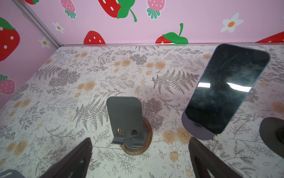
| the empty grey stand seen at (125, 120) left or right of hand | left |
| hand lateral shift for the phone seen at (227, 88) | 6.1 inches to the right |
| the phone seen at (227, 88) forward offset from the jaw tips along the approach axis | 3.6 inches |
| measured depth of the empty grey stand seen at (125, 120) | 7.7 inches |
